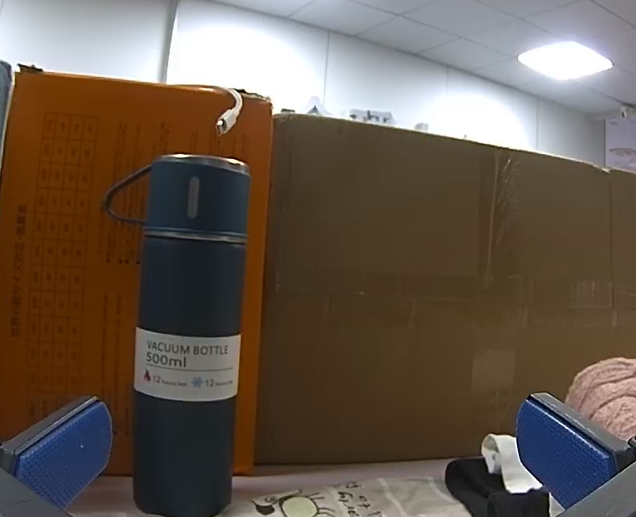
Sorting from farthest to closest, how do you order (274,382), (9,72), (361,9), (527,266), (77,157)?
(361,9), (527,266), (274,382), (77,157), (9,72)

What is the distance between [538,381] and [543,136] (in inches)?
210.85

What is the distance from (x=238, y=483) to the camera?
413 mm

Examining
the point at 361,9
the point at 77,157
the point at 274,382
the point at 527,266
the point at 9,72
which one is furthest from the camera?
the point at 361,9

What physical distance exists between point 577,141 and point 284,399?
5851 mm

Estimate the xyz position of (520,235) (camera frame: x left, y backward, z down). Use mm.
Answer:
(-181, -536, -20)

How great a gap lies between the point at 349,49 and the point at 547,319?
428.2 centimetres

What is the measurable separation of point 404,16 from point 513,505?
4174 mm

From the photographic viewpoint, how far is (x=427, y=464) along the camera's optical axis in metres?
0.49

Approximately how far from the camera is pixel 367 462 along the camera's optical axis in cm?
49.3

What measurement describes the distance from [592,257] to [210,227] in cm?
38.4

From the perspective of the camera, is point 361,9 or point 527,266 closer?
point 527,266

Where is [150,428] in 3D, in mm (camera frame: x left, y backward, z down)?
(100, -354, 102)

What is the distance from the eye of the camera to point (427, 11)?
12.947 ft

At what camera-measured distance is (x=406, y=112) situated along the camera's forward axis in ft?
15.54

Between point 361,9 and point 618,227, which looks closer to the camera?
point 618,227

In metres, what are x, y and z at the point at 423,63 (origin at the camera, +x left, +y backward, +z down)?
(-0.849, -4.827, -1.576)

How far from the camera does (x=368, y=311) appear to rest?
0.49 m

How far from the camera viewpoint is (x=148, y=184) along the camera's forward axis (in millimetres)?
403

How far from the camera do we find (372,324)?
1.613ft

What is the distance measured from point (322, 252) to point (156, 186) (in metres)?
0.16

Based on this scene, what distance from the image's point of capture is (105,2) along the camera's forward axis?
12.013 feet

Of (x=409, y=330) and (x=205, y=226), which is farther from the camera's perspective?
(x=409, y=330)
